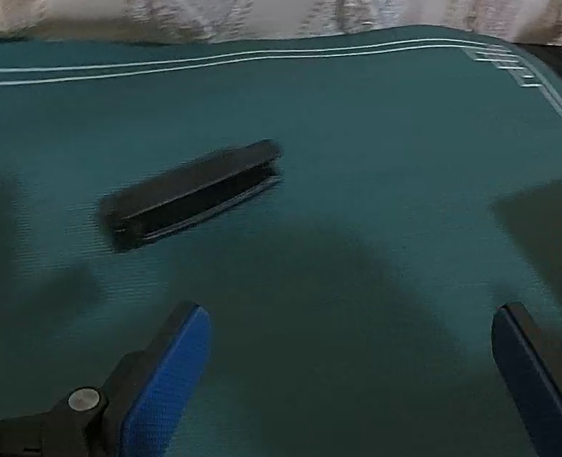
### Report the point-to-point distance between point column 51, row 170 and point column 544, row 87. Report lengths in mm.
Straight line: 443mm.

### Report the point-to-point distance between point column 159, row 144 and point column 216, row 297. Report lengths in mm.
Straight line: 122mm.

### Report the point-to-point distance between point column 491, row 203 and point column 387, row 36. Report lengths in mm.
Straight line: 226mm.

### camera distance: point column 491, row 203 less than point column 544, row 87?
Yes.

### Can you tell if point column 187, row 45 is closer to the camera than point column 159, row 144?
No.

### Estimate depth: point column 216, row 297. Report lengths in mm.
Depth: 214mm.

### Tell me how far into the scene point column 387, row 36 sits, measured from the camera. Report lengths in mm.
Its depth is about 408mm.

